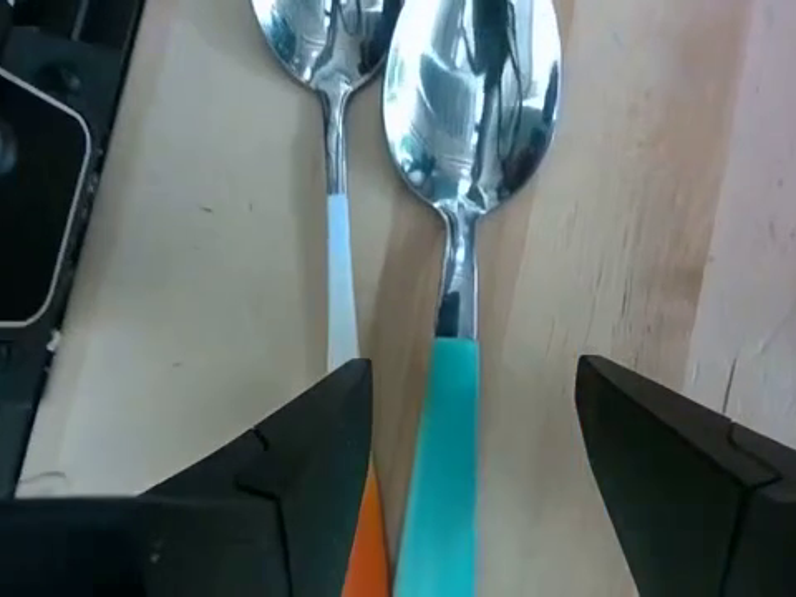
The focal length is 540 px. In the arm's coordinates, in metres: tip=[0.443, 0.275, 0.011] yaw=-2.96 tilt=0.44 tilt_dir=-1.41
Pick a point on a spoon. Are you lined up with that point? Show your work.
Spoon: pixel (463, 249)
Where the gripper would land: (485, 385)
Offset right in the image ≈ -0.004 m
Offset up in the image ≈ 0.028 m
Image right, in the arm's axes = (cos(yaw), sin(yaw)) = (cos(-2.96), sin(-2.96)) = (-0.984, -0.181)
Image up, in the arm's axes = (-sin(yaw), cos(yaw)) = (0.181, -0.984)
Move = offset right × image right + offset up × image up = -0.004 × (-0.984, -0.181) + 0.028 × (0.181, -0.984) = (0.009, -0.027) m
Goal = tip + move = (0.443, 0.275) + (0.009, -0.027) = (0.452, 0.248) m
Distance to move = √(0.009² + (-0.027)²) = 0.028 m
Lined up (within 0.02 m)? 0.028 ≥ 0.02, so no
